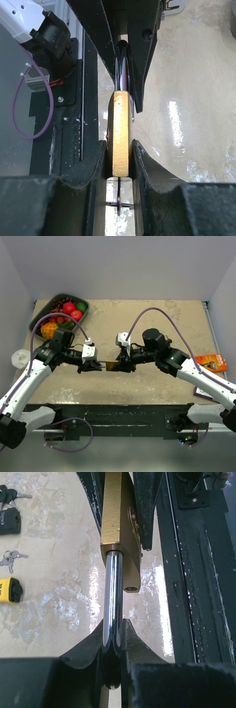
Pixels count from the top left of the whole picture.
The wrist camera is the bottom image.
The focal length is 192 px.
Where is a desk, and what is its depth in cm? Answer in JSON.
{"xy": [56, 614], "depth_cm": 36.4}
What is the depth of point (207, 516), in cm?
42.9
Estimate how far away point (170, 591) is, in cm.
38.1
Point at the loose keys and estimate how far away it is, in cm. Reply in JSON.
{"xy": [9, 560], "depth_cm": 39.9}
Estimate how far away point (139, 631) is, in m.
0.356
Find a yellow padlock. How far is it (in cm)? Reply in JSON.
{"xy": [4, 591], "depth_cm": 34.9}
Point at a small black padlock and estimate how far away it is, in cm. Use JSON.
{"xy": [4, 522], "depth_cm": 39.9}
